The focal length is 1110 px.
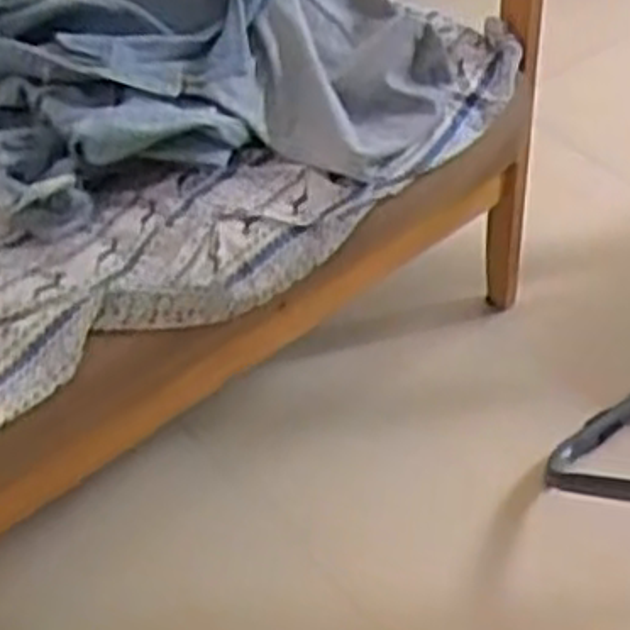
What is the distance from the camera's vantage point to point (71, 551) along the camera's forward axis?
116.4 centimetres

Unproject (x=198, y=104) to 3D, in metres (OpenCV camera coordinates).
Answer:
(-0.114, -0.208, 1.104)

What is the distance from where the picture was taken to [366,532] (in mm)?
1247

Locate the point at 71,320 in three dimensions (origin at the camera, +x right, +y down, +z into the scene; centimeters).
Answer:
(-20.8, 0.5, 95.3)

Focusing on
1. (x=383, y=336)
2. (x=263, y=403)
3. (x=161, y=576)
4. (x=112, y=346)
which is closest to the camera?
(x=112, y=346)

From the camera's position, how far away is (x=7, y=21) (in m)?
1.15

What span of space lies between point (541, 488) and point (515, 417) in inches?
4.42

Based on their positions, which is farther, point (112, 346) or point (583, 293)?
point (583, 293)

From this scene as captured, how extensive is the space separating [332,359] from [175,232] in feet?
1.46

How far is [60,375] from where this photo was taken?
0.94 meters

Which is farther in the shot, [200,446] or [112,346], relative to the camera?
[200,446]

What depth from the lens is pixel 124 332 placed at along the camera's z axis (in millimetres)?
983

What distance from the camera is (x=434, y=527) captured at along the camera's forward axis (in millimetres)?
1250

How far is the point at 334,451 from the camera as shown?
1.29 meters

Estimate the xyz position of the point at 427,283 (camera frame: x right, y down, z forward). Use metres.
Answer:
(0.150, -0.042, 1.471)

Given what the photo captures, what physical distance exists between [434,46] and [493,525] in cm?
53.4

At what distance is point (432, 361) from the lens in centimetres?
145.5

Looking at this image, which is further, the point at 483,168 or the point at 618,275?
the point at 618,275

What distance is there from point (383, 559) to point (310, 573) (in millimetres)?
84

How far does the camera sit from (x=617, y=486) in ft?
3.74

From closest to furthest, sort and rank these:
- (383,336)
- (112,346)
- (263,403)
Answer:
1. (112,346)
2. (263,403)
3. (383,336)

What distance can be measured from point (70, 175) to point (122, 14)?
0.699ft

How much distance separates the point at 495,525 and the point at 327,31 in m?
0.58
